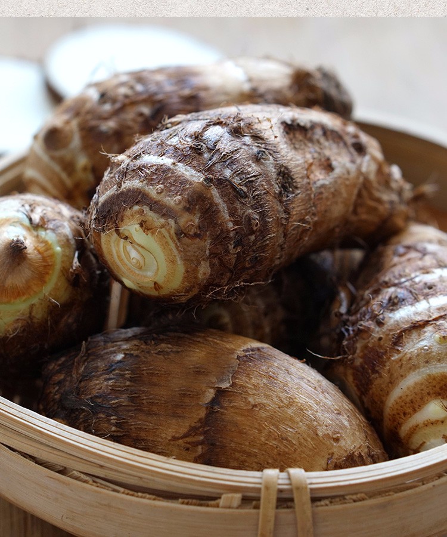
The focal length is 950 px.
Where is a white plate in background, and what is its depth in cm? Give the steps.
Location: (119, 54)
Edge pixels: (44, 63), (216, 49)
Span in pixels = sqrt((216 - 44)**2 + (63 - 49)**2) = 173 px
Actual span ~ 8.9 cm
Depth = focal length * actual span / span in pixels = 950 * 8.9 / 173 = 48.9 cm
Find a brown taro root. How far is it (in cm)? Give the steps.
Location: (207, 402)
Edge pixels: (44, 373), (376, 435)
Span in pixels = sqrt((376 - 44)**2 + (435 - 373)**2) = 338 px
Actual span ~ 9.6 cm
Depth = focal length * actual span / span in pixels = 950 * 9.6 / 338 = 27.0 cm
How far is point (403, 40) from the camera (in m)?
0.595
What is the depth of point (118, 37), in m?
0.508
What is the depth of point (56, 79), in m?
0.466
